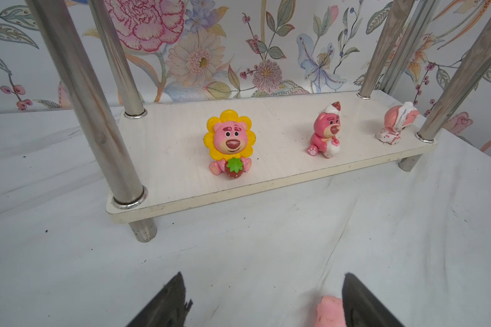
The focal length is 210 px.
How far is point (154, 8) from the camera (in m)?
0.412
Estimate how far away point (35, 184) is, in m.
0.282
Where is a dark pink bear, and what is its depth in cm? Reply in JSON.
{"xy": [325, 131], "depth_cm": 27.2}
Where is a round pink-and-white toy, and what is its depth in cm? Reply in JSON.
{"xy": [397, 122], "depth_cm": 31.2}
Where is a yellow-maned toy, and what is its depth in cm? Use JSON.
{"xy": [229, 142], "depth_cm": 21.7}
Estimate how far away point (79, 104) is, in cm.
13.8
